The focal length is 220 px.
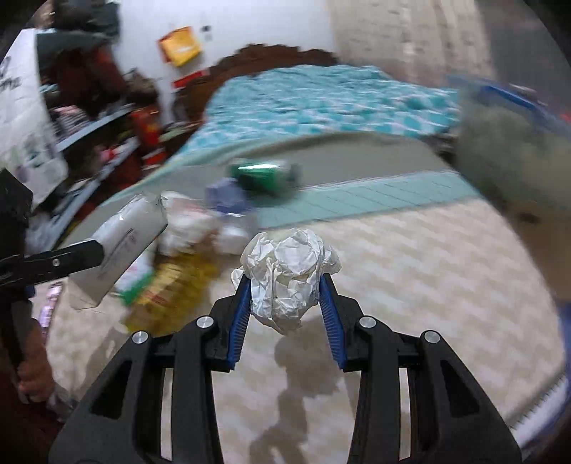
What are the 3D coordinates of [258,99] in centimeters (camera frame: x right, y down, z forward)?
(-20.2, -101.5, 148.8)

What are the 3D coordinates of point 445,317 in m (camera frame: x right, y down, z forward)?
(0.143, 0.078, 0.146)

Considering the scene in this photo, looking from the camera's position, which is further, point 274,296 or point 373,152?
point 373,152

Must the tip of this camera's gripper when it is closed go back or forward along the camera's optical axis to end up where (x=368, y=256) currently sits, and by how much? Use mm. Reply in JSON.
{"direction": "forward", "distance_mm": 92}

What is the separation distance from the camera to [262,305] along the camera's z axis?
0.100 metres

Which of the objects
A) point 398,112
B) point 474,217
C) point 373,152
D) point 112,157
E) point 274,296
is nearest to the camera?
point 274,296

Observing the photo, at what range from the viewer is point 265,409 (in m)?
0.127

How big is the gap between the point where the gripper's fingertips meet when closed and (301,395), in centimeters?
9.0

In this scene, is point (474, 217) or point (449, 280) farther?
point (474, 217)

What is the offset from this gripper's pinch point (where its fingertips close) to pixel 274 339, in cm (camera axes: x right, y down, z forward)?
(-1.0, 5.9, 4.5)

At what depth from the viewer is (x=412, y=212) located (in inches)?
10.04

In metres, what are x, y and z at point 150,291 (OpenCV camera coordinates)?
(-0.152, 0.069, 0.208)

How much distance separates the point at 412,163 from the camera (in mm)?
353

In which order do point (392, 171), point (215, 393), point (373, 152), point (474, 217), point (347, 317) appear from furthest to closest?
point (373, 152) > point (392, 171) > point (474, 217) > point (215, 393) > point (347, 317)

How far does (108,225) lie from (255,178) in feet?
0.742

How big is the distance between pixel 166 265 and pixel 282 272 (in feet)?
0.632

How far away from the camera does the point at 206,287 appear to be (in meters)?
0.231

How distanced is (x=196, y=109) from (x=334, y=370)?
2.422 metres

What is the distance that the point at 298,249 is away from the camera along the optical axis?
0.112m

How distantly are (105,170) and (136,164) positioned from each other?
596mm

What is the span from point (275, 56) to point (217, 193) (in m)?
2.247

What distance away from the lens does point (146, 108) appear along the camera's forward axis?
1646mm

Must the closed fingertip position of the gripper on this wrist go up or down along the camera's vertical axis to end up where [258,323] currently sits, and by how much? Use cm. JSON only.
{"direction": "down", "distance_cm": 5.0}

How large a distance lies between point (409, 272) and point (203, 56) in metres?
2.517

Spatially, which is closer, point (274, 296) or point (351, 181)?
point (274, 296)

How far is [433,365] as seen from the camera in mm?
47

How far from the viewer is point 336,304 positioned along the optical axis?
87 millimetres
